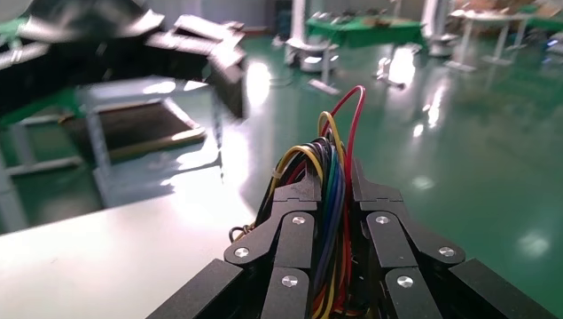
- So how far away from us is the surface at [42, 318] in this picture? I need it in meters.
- Around 0.701 m.
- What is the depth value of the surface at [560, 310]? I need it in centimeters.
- Around 152.4 cm.
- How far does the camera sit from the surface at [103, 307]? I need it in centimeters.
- Around 71.8 cm.
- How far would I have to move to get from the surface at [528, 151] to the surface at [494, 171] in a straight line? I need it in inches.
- Around 20.4 in.
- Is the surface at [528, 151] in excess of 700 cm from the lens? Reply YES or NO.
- NO.
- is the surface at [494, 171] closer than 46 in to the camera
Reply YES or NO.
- NO.
